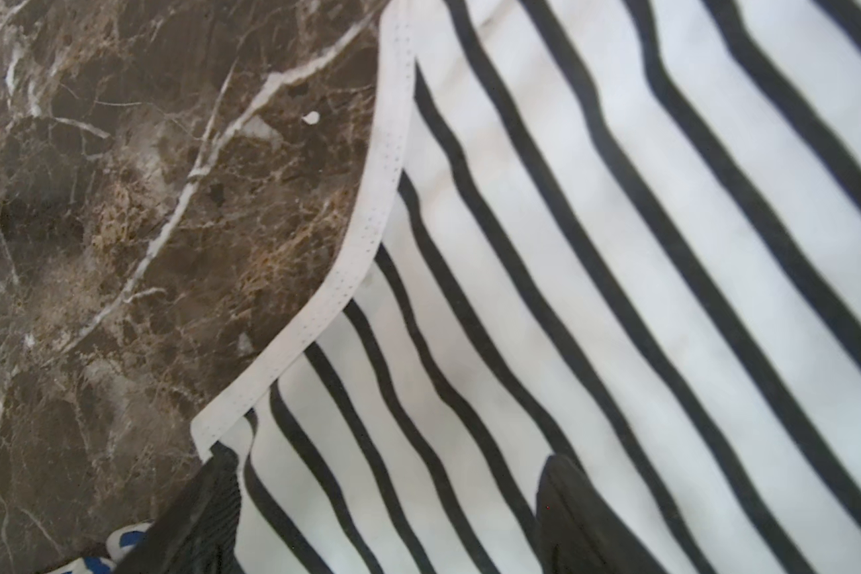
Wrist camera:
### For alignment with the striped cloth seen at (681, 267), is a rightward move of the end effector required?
Yes

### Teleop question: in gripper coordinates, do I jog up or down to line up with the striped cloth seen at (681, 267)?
Move up.

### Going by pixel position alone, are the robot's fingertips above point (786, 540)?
Yes.

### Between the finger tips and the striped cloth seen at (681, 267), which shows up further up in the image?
In the image, the striped cloth seen at (681, 267) appears further up.

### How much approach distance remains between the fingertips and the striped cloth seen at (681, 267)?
Estimated 3.3 centimeters.

